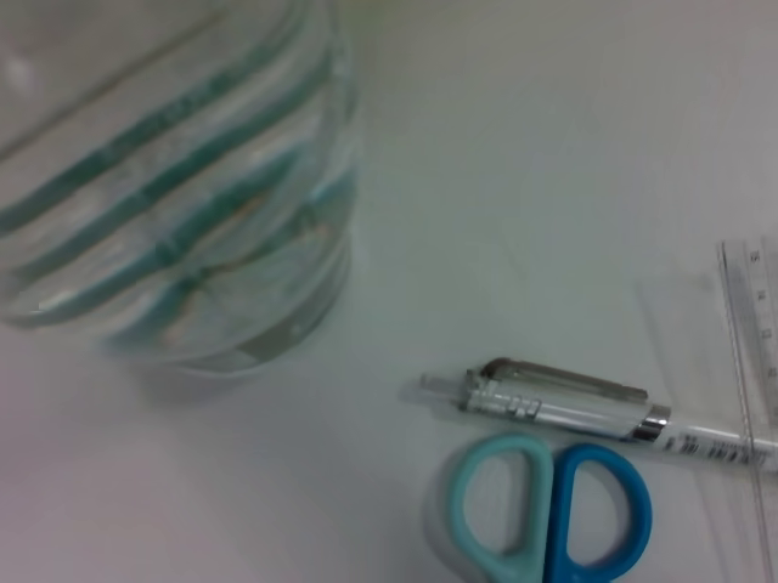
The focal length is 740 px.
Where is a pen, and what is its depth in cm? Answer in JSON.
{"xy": [508, 389], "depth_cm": 18.9}
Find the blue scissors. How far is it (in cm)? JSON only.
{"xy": [543, 559], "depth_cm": 19.0}
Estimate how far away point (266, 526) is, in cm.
18.9
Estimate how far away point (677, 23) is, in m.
0.217
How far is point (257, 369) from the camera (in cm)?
19.5
